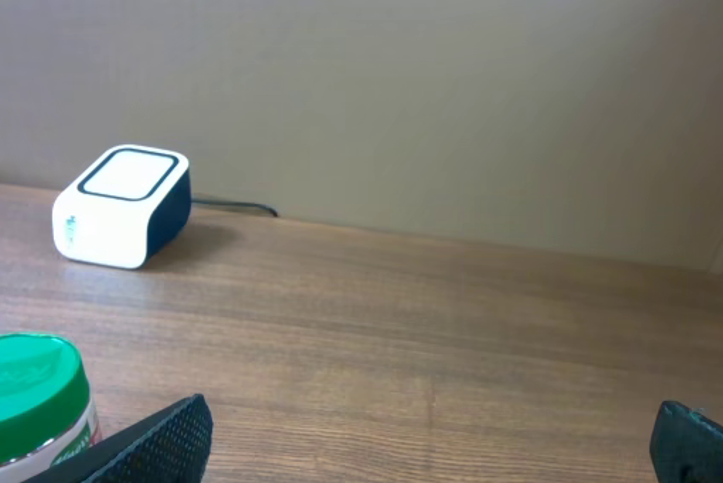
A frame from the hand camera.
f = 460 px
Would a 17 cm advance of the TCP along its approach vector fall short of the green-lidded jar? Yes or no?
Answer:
no
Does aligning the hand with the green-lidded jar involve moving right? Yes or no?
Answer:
no
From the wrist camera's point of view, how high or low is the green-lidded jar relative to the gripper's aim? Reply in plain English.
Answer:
Roughly 8.4 cm down.
